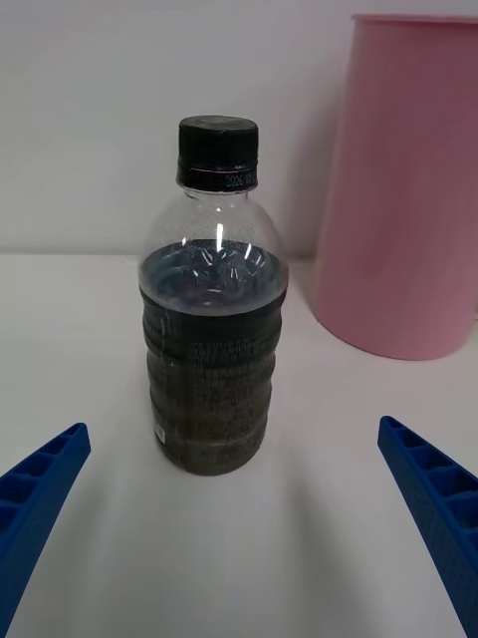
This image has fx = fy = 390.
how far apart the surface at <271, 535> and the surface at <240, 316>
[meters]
0.114 meters
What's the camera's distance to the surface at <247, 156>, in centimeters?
14.2 centimeters
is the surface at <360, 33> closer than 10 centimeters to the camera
nope
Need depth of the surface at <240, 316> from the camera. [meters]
0.159 meters
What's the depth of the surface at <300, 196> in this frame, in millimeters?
410 millimeters
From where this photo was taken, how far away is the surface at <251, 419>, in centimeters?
20.6 centimeters
